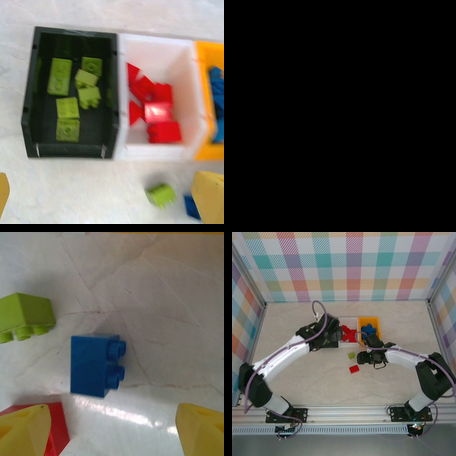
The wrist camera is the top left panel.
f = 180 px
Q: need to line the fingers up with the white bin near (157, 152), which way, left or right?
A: Right.
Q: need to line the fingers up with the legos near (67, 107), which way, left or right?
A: Left.
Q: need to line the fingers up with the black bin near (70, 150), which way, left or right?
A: Left.
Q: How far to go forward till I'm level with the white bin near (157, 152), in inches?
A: About 5.7 inches.
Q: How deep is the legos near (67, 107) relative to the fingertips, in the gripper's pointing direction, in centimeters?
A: About 19.4 centimeters.
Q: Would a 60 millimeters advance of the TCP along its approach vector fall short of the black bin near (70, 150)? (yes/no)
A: Yes.
